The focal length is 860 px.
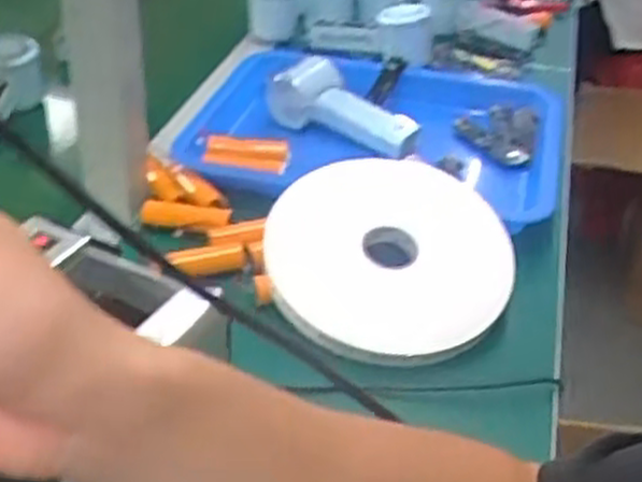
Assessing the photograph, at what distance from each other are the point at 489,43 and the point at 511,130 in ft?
0.72

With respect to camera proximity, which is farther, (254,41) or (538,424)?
(254,41)

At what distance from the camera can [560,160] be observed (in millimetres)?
797

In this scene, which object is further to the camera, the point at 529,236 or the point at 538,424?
the point at 529,236

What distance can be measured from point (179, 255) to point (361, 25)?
45.5 centimetres

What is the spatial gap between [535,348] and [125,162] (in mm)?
385

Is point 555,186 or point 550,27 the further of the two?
point 550,27

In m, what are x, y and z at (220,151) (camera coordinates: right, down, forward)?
(-0.088, -0.079, 0.751)

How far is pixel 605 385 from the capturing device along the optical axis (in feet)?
5.28

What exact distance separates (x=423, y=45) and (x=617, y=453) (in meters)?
0.69

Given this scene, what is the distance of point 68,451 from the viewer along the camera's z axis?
270 mm

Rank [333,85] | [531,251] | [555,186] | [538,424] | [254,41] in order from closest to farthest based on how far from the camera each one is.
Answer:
[538,424], [531,251], [555,186], [333,85], [254,41]

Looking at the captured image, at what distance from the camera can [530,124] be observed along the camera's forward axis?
0.89m

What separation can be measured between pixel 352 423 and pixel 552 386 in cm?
26.5

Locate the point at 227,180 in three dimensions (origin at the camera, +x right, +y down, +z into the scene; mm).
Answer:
(-79, -51, 726)

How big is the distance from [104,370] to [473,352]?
37.0 centimetres

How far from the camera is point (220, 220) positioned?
689 millimetres

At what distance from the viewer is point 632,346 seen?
5.334 feet

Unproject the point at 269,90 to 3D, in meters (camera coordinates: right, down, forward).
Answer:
(-0.050, -0.145, 0.832)

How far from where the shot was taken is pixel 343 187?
654mm

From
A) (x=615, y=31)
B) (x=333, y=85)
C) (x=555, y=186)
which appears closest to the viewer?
(x=555, y=186)

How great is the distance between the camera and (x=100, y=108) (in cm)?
70.8

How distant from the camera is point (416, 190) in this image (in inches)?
25.99
